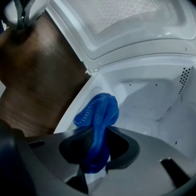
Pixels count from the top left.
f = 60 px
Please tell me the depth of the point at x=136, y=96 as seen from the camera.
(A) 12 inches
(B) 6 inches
(B)

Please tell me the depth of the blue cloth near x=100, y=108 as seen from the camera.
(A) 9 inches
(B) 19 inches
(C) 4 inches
(C)

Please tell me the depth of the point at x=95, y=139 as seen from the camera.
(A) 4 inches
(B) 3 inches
(A)

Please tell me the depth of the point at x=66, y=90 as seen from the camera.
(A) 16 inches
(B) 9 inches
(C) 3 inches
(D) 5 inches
(D)

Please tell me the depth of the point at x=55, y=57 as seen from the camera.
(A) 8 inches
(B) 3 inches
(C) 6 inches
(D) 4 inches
(D)

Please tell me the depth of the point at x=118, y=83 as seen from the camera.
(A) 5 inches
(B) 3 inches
(A)

